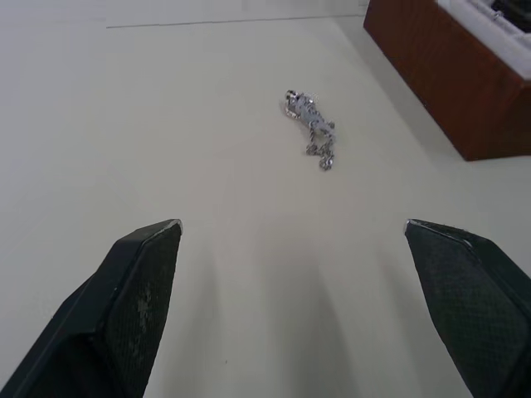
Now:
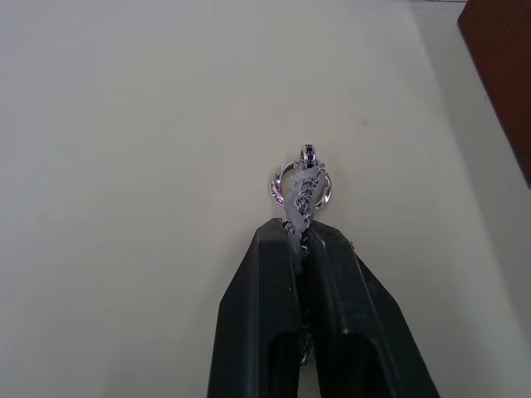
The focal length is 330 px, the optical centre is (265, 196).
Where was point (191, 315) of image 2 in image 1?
[265, 171]
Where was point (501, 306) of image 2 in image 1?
[413, 145]
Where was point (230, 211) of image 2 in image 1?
[267, 127]
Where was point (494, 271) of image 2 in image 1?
[407, 133]
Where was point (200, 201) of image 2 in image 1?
[248, 125]
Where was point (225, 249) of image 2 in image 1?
[272, 143]
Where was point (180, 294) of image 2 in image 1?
[255, 164]
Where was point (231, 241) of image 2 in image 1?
[274, 139]
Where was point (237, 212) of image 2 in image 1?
[272, 127]
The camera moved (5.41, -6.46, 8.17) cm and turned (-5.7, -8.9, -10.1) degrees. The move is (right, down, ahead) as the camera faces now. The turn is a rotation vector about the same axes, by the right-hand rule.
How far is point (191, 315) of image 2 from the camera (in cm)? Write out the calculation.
Same point in image 1: (265, 171)
Lens distortion: small
Without the rotation = (265, 171) rotated by (5.7, 8.9, 10.1) degrees = (324, 142)
Disparity in y = 142 - 315 = -173 px
Pixels from centre = 142 - 196 = -54 px
Depth = (focal length * move down - pixels from centre * move ahead) / disparity = (330 * (-6.46) - (-54) * 8.17) / (-173) = (-2131.8 - (-441.18)) / (-173) = -1690.62 / (-173) = 9.8 cm
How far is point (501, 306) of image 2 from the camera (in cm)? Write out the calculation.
Same point in image 1: (413, 145)
Lens distortion: small
Without the rotation = (413, 145) rotated by (5.7, 8.9, 10.1) degrees = (494, 139)
Disparity in y = 139 - 306 = -167 px
Pixels from centre = 139 - 196 = -57 px
Depth = (focal length * move down - pixels from centre * move ahead) / disparity = (330 * (-6.46) - (-57) * 8.17) / (-167) = (-2131.8 - (-465.69)) / (-167) = -1666.11 / (-167) = 10.0 cm
